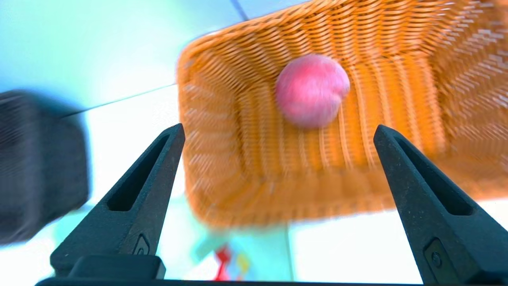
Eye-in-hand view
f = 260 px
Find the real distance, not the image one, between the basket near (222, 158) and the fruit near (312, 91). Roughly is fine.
128mm.
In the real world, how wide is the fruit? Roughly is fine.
68mm.
